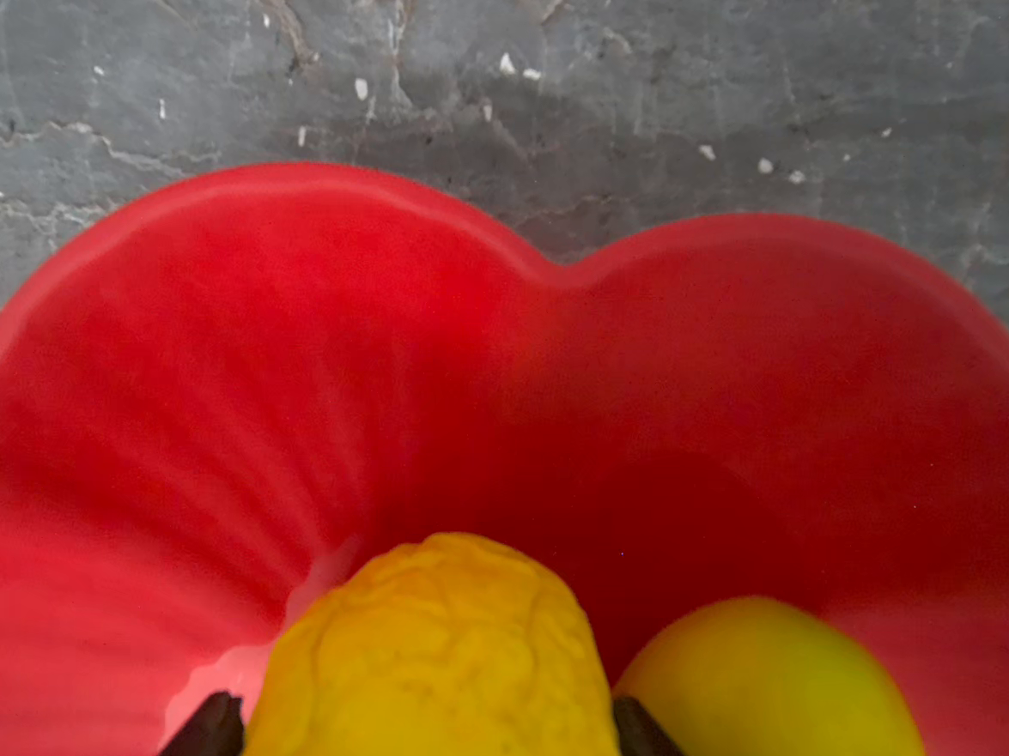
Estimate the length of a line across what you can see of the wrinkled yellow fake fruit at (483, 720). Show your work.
Real size ≈ 4.6 cm
Opposite edges: (251, 720), (612, 720)
Apparent size = 612 − 251 = 361 px
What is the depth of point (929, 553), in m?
0.092
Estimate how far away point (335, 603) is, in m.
0.081
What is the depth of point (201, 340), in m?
0.086
